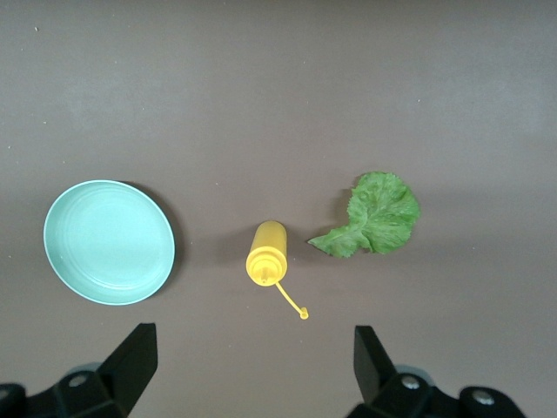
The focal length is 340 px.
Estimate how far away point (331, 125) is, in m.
0.483
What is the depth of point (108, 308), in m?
0.555
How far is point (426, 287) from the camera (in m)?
0.536
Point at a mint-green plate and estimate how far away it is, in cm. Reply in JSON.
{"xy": [109, 239], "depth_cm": 52.2}
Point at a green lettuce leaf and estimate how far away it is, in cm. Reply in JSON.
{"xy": [384, 208], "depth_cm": 50.1}
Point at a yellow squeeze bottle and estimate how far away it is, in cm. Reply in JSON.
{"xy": [265, 263], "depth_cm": 37.3}
